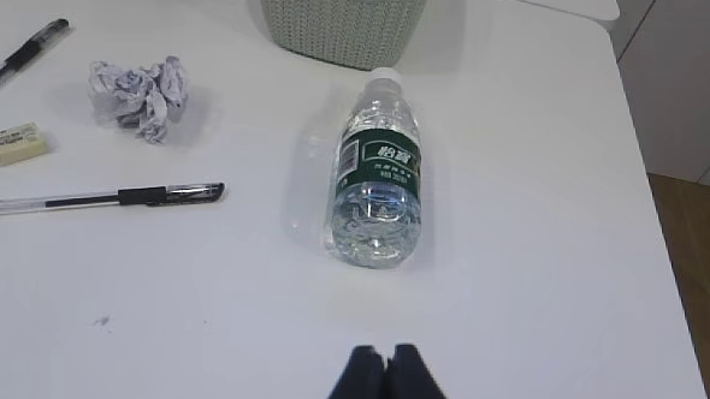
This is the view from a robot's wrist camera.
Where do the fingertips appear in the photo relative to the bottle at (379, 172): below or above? below
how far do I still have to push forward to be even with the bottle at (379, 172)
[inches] 10.8 inches
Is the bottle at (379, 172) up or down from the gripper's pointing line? down
